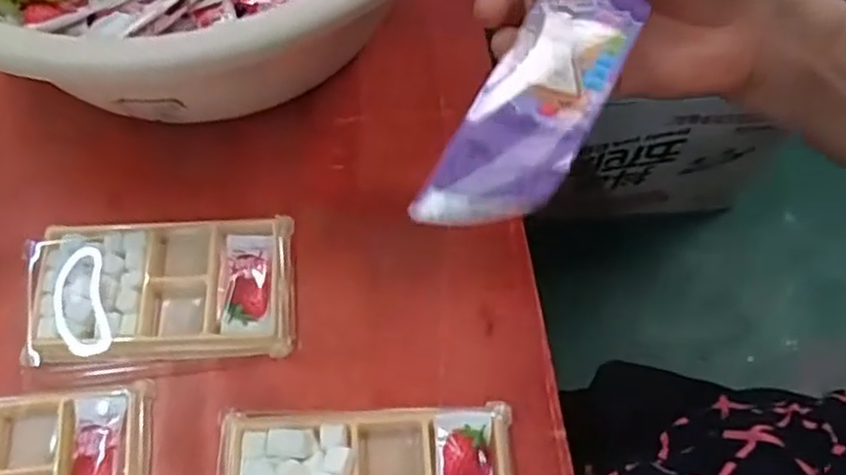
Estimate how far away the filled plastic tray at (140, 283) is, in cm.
37.0
